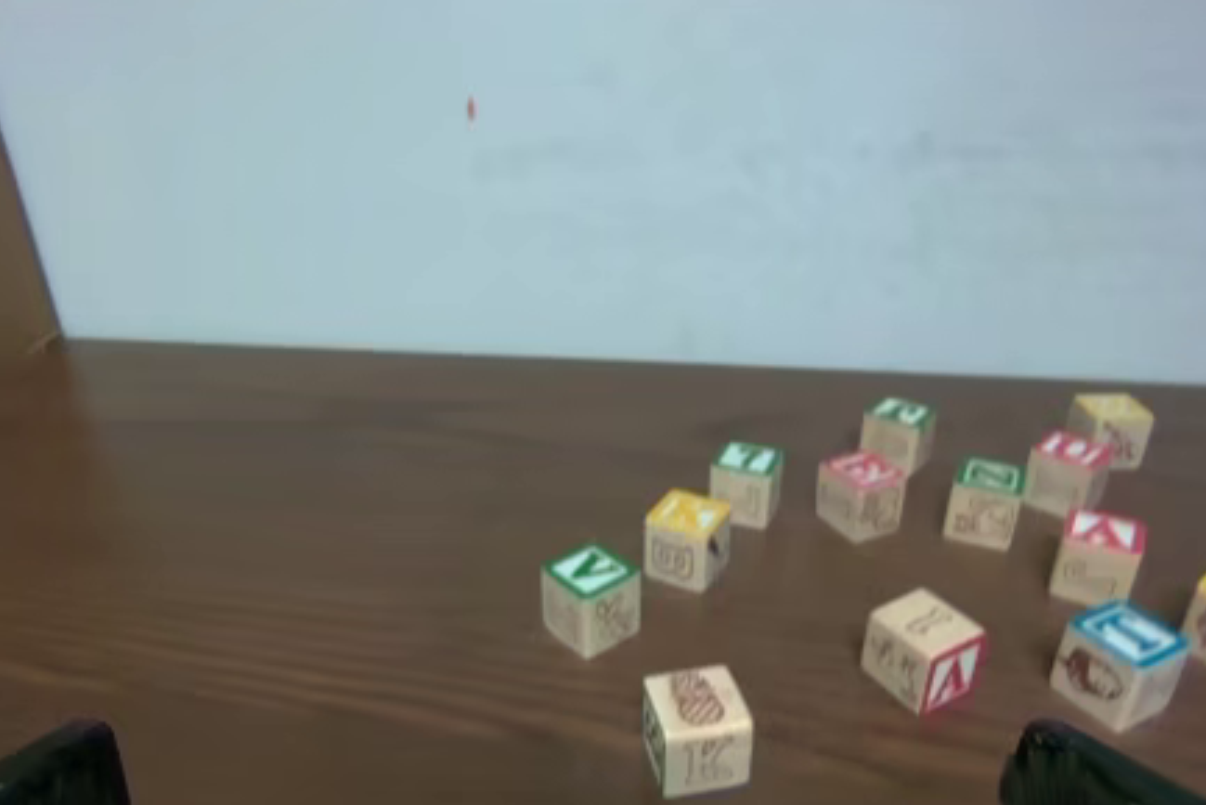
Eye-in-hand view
To put the white picture cube @ (697, 714) at the red-faced cube @ (1068, 458), which way in the frame must it move? Answer with up or down.
Up
hey, quick one: if someone slid the white picture cube @ (697, 714) over to the red-faced cube @ (1068, 458), would it be getting closer to the camera or farther from it?
Farther
Is the 1.6cm opening of the gripper too small for the white picture cube @ (697, 714)?
Yes
